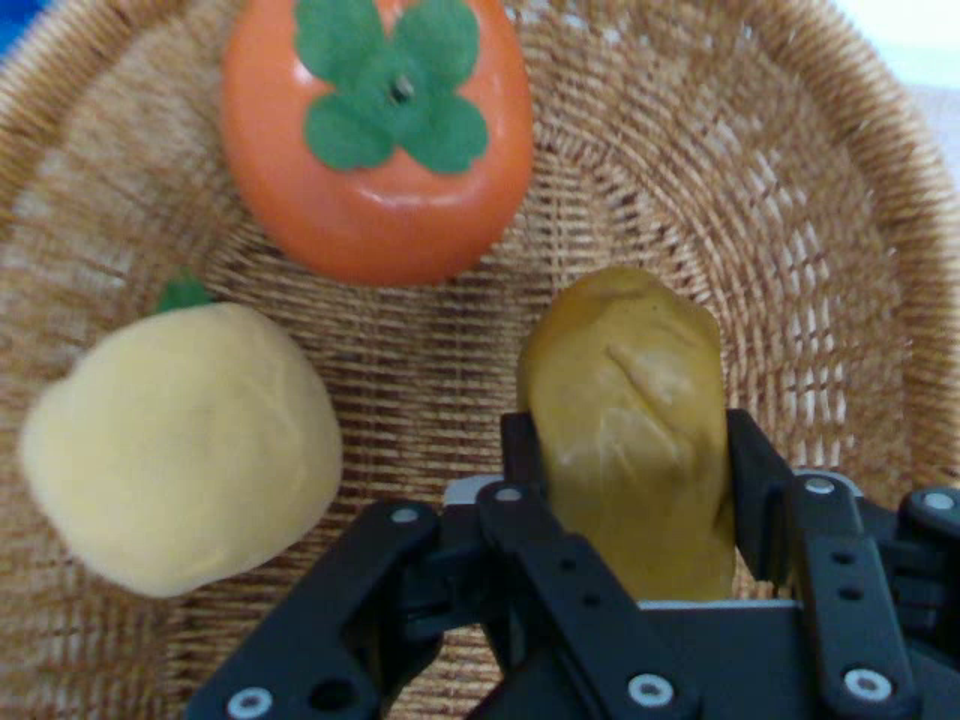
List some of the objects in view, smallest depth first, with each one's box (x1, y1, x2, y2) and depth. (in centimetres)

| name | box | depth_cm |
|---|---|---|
| pale yellow fruit | [20, 303, 342, 597] | 22.0 |
| orange persimmon | [222, 0, 532, 285] | 22.9 |
| woven wicker basket | [0, 0, 960, 720] | 26.3 |

